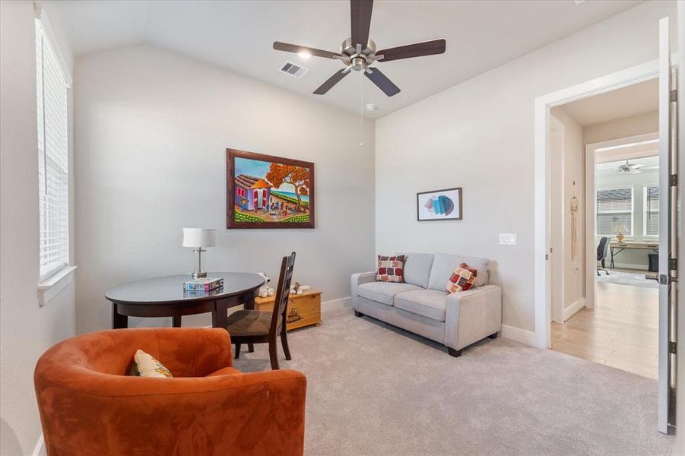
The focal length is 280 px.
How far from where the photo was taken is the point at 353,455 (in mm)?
1555

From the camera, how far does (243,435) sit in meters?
0.78

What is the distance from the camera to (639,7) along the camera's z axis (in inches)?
91.7

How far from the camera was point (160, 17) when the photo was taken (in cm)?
248

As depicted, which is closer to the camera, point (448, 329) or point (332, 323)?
point (448, 329)

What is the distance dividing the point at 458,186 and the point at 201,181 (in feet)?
10.4

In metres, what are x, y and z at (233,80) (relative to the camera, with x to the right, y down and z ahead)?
(-1.33, -1.80, 3.45)

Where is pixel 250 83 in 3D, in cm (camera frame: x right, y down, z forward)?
(-117, -183, 358)

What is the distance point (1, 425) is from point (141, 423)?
94 centimetres

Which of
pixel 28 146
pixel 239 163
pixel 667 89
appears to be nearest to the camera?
pixel 28 146

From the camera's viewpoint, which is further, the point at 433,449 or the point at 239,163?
the point at 239,163

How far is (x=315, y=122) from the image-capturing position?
4.19m

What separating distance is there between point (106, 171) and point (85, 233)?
61 centimetres

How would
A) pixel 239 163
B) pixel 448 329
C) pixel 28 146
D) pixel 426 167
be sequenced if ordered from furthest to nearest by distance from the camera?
pixel 426 167 > pixel 239 163 > pixel 448 329 > pixel 28 146

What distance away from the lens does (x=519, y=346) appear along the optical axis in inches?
117

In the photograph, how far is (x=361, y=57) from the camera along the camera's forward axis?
2.25m

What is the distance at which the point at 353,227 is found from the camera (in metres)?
4.59

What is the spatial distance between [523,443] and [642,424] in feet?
2.82

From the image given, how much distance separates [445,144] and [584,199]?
2478mm

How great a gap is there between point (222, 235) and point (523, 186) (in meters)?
3.44

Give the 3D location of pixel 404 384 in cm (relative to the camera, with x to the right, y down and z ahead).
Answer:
(50, 125, 226)

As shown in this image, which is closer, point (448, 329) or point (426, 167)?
point (448, 329)

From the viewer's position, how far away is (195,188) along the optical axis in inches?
125
